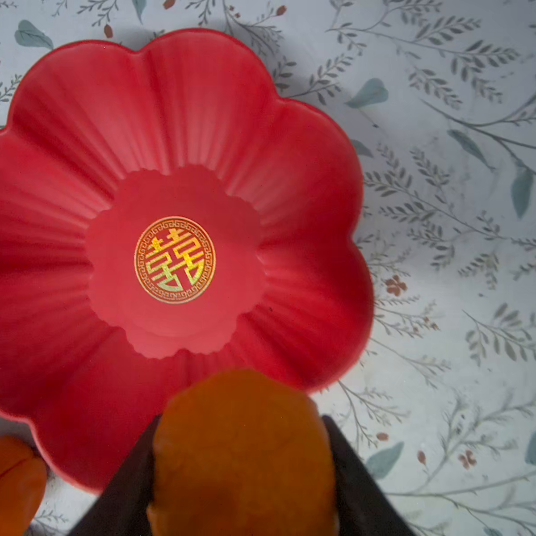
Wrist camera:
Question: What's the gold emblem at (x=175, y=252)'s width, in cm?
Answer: Something like 5.9 centimeters.

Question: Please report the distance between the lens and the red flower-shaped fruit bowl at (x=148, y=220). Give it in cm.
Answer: 22.1 centimeters or so.

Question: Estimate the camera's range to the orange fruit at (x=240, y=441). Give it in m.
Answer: Depth: 0.073 meters.

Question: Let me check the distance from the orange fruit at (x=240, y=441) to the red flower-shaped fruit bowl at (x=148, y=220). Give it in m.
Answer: About 0.178 meters, straight-line.

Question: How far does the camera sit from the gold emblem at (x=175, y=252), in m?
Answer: The gold emblem at (x=175, y=252) sits about 0.220 meters away.

